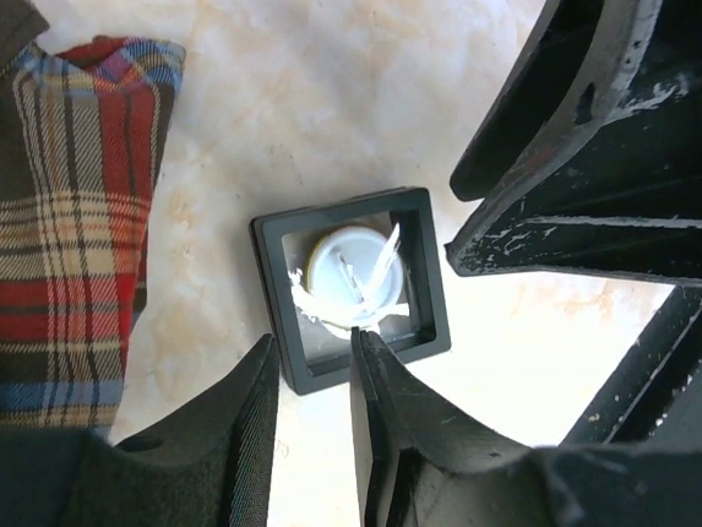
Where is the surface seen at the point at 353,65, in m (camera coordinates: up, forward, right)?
(0.085, 0.230, 0.001)

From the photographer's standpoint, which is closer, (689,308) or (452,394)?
(452,394)

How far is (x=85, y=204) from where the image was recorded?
0.478ft

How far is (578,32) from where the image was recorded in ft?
0.482

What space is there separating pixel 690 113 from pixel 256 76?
0.155 m

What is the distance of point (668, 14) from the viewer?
10.3cm

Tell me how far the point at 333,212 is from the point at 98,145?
0.296ft

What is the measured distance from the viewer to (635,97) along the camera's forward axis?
0.348ft

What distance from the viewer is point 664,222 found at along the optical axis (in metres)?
0.132

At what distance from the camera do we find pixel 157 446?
70 millimetres

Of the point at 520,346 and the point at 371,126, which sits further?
the point at 520,346

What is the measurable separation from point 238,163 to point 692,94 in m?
0.154

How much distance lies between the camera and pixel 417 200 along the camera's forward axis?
0.218 metres

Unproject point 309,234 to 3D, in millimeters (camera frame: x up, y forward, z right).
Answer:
(12, 215, -17)

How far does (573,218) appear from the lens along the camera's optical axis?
14.5 centimetres

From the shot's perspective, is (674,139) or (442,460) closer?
(442,460)

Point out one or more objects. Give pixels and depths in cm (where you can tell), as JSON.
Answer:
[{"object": "tray", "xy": [343, 364]}, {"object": "brooch", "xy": [353, 270], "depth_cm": 21.5}]

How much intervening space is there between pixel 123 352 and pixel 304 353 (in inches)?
3.04
